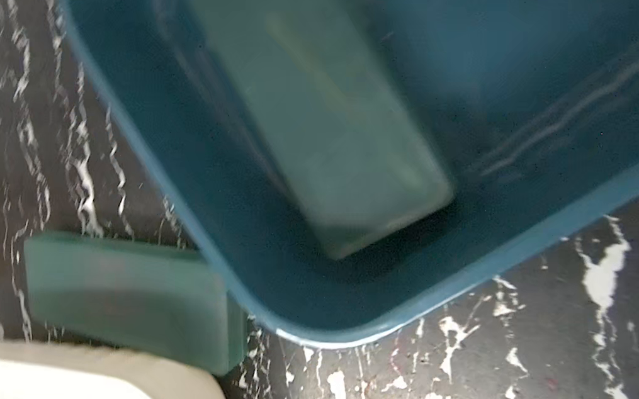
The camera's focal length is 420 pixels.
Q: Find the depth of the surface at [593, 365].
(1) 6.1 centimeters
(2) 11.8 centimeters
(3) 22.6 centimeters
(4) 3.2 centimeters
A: (3)
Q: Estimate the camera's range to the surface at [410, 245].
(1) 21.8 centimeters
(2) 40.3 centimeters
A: (1)
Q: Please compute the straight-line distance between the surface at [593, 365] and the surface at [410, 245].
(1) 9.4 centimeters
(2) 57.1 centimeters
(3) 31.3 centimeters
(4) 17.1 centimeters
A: (1)
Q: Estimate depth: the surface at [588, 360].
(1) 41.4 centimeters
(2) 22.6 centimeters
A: (2)
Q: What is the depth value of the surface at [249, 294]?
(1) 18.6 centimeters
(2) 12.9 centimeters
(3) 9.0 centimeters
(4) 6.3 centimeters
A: (1)
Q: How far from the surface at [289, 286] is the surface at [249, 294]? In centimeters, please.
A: 2.1 centimeters
